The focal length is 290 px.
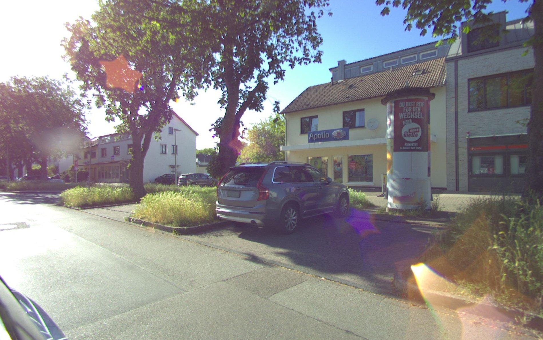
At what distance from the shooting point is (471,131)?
52.2 ft

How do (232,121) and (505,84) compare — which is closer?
(505,84)

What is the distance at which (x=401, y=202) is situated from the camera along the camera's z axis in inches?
374

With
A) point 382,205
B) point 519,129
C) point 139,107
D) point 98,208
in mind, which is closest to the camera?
point 382,205

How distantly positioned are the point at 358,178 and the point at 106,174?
38.5 metres

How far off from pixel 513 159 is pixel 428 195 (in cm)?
948

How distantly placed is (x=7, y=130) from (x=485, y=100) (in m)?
40.4

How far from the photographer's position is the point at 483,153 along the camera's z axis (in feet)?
51.6

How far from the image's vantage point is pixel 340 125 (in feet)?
67.6

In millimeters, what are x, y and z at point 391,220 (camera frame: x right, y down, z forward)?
(3478, 1428, 8407)

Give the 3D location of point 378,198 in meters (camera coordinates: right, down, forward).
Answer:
(5.16, 1.33, 13.96)

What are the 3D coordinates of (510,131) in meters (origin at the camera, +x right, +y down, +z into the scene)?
(12.25, -1.92, 14.95)

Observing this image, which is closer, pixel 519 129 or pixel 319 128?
pixel 519 129

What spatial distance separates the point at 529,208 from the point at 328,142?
1505cm

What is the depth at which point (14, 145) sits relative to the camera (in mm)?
32643

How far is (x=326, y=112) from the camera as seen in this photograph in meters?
21.3

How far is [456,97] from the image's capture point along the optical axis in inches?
649

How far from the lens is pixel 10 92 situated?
26739mm

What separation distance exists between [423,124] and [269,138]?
41.6 metres

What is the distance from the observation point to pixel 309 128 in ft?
73.4

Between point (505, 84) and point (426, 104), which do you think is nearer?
point (505, 84)

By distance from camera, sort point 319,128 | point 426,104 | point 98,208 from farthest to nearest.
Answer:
1. point 319,128
2. point 98,208
3. point 426,104

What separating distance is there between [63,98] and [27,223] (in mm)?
29180
